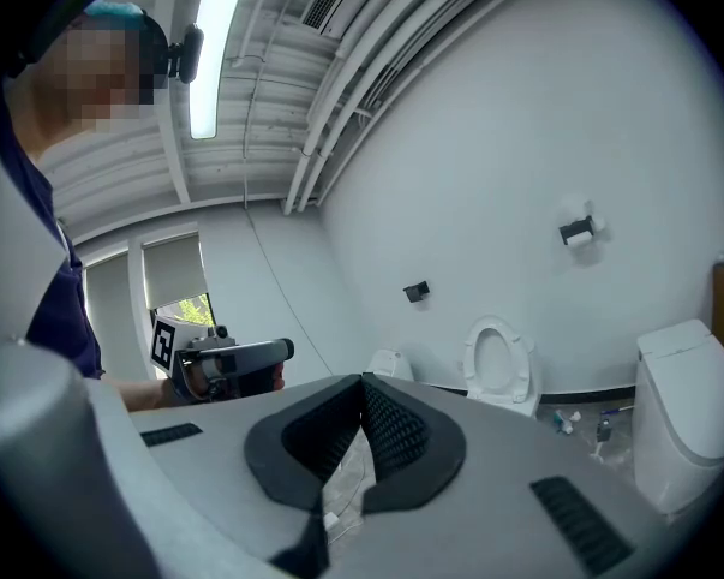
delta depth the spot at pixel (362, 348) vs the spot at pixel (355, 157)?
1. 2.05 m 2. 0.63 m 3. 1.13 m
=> 2
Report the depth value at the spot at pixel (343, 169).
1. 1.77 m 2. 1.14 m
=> 1
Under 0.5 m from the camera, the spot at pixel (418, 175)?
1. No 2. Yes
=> 1
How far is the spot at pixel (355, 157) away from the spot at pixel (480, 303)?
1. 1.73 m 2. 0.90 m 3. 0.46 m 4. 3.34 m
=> 1
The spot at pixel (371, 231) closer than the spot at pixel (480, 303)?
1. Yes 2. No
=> 2
